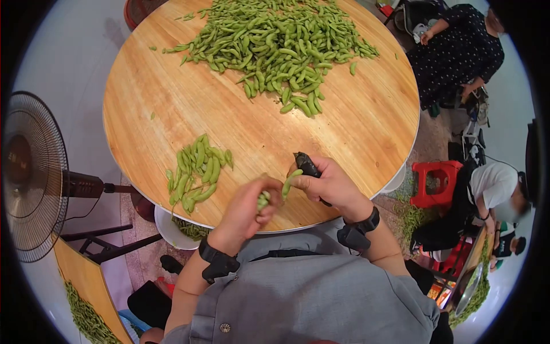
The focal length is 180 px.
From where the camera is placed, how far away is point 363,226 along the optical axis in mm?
264

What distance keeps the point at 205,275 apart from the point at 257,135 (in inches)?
11.12

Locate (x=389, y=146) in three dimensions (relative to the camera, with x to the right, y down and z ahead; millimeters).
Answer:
(302, -46, 378)

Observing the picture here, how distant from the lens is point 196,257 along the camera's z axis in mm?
258

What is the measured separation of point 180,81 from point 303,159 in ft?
1.192

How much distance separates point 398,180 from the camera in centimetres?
85.2

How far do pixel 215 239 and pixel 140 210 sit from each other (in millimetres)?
999

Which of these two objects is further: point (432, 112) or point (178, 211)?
point (432, 112)

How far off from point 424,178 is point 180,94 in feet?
5.390

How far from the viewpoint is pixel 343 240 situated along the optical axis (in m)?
0.252

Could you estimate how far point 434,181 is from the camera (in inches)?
46.56

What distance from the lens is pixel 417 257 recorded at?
1048 mm

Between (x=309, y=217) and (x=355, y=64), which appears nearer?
(x=309, y=217)

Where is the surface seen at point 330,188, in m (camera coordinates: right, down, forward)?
(0.084, 0.035, 0.245)

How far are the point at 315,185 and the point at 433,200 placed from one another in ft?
4.734

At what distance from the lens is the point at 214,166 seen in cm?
33.3

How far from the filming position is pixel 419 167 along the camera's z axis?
3.614 feet

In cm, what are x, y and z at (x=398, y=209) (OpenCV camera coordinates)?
(103.2, 36.6, 113.1)

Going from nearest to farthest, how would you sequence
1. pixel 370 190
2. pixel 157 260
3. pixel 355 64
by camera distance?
pixel 370 190, pixel 355 64, pixel 157 260

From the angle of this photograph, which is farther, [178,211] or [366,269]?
[178,211]

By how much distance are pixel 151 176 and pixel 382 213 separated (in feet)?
4.598

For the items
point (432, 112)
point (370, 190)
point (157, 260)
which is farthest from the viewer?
point (432, 112)

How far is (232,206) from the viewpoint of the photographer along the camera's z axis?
25.7 centimetres
